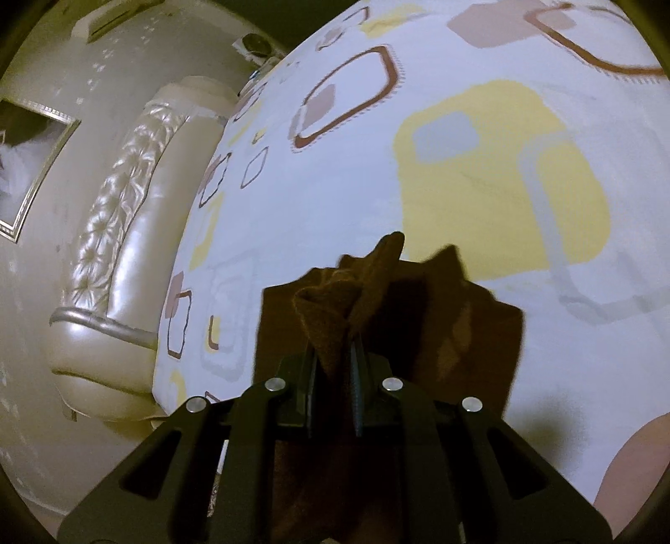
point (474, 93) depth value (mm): 174
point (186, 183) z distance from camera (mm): 1018
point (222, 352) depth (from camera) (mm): 373
